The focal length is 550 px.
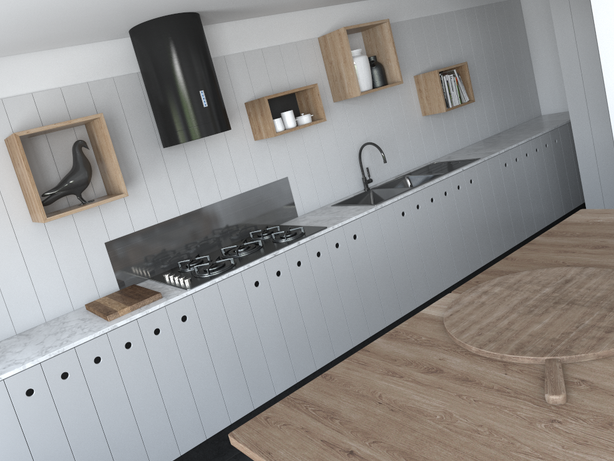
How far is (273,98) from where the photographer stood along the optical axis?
12.1ft

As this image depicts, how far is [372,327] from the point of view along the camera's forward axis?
142 inches

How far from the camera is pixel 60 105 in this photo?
9.59 feet

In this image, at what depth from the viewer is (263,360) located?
122 inches

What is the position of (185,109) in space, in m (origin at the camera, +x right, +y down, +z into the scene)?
(-0.67, -0.66, 2.96)

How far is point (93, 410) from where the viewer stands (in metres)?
2.54

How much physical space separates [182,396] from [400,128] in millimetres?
2777

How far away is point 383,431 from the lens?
1303 millimetres

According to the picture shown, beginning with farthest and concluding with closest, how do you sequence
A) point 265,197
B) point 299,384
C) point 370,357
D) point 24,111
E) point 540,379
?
point 265,197, point 299,384, point 24,111, point 370,357, point 540,379

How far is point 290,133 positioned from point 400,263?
118 cm

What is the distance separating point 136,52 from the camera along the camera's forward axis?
2.99 metres

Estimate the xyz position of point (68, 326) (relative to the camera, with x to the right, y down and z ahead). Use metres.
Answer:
(-1.20, 0.48, 2.74)

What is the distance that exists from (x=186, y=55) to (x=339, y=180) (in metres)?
1.62

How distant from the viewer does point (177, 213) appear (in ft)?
11.0

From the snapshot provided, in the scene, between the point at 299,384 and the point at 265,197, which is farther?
the point at 265,197

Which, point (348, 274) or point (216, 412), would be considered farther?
point (348, 274)

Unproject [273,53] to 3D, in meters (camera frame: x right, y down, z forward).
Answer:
(-0.23, -1.23, 3.76)

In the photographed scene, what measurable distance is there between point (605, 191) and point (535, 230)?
0.65 metres

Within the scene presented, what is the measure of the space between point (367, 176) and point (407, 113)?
2.28 ft

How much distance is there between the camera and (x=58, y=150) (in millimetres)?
2927

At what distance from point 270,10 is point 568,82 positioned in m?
2.60

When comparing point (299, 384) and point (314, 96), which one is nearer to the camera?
point (299, 384)

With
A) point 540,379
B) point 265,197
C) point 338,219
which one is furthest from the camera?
point 265,197
